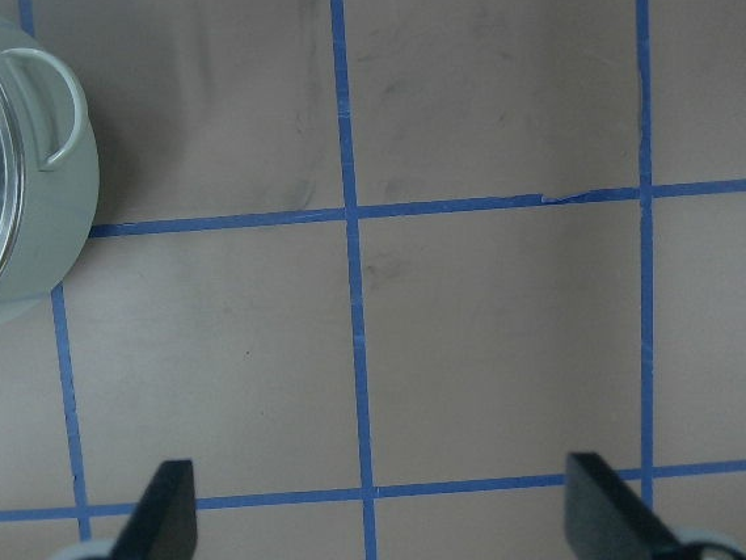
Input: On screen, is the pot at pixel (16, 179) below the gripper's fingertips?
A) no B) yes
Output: A) no
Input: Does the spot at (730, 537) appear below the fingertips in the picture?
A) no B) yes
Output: B) yes
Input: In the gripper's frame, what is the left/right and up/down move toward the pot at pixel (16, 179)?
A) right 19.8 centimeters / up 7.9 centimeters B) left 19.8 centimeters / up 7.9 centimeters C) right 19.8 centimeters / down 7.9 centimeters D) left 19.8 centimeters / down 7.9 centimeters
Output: B) left 19.8 centimeters / up 7.9 centimeters
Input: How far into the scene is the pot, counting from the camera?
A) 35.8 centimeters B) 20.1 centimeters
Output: A) 35.8 centimeters
